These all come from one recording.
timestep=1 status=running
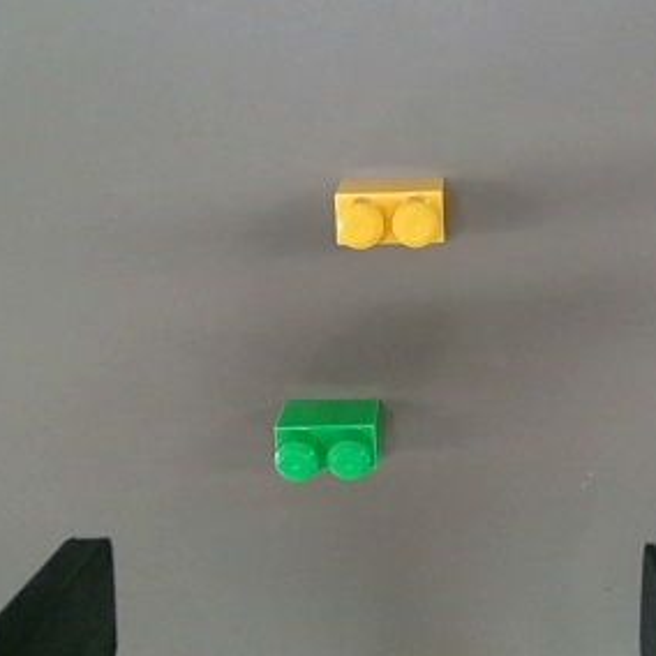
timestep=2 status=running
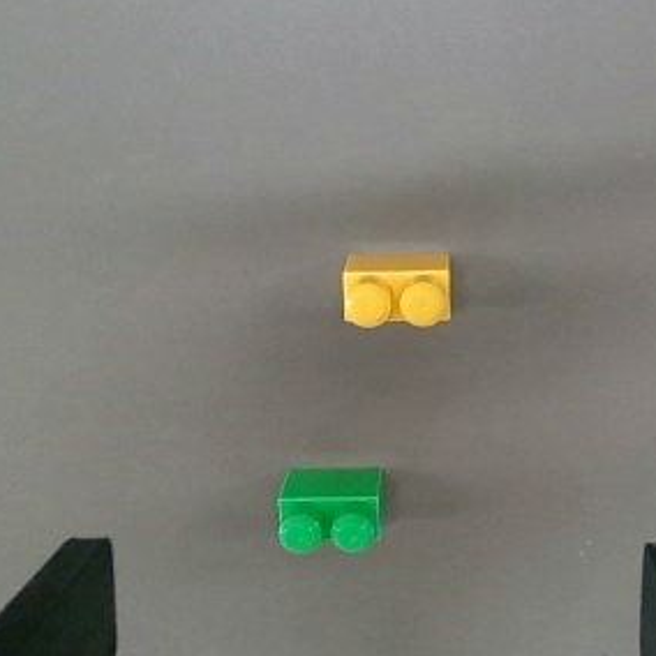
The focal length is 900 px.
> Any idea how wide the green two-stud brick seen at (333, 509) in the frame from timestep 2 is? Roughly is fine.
approx. 2in
